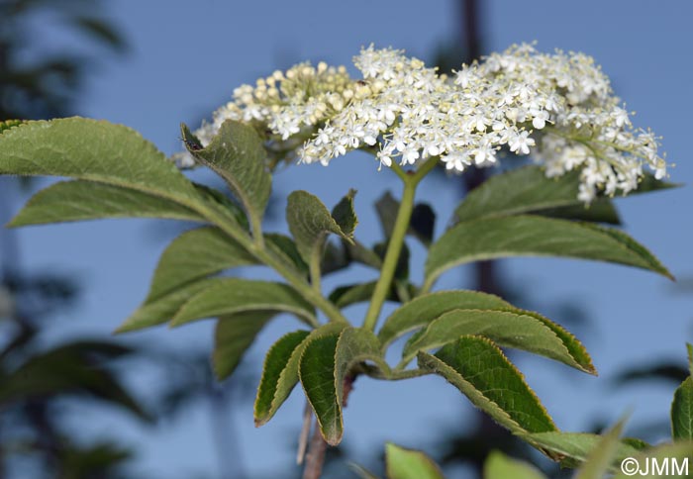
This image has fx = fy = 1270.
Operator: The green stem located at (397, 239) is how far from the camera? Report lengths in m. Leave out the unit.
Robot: 0.368
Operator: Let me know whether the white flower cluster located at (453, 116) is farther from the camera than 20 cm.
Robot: yes
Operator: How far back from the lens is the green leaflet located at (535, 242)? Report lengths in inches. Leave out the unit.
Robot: 15.0
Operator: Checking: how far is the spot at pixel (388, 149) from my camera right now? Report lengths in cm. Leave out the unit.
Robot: 33.3
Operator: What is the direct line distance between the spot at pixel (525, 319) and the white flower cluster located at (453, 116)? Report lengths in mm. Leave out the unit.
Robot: 56
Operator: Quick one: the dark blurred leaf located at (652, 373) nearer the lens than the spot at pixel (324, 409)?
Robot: no
